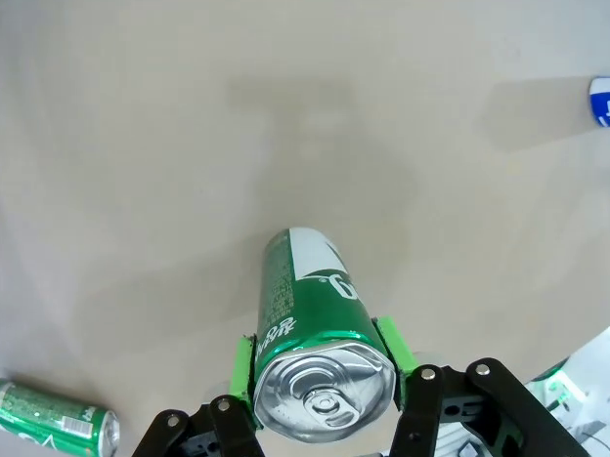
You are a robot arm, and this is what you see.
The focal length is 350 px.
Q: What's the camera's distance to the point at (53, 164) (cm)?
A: I'd estimate 21.1 centimeters.
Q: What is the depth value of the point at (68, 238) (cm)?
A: About 22.6 centimeters from the camera.
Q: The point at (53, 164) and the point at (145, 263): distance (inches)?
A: The distance is about 4.1 inches.
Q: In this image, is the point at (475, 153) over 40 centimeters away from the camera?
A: No.
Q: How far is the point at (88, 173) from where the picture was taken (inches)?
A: About 8.5 inches.
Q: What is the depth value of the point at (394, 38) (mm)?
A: Around 219 millimeters.
